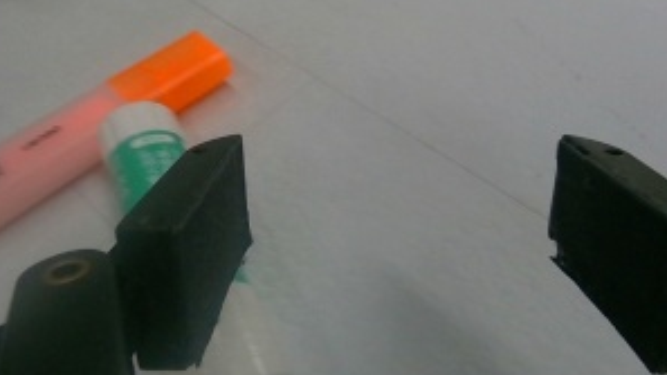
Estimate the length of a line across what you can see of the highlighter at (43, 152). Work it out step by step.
Real size ≈ 2.2 cm
Endpoints: (28, 126), (62, 185)
Size in the image = √((62 − 28)² + (185 − 126)²) = 68 px
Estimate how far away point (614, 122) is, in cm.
18.6
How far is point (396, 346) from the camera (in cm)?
13.4
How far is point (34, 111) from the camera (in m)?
0.186
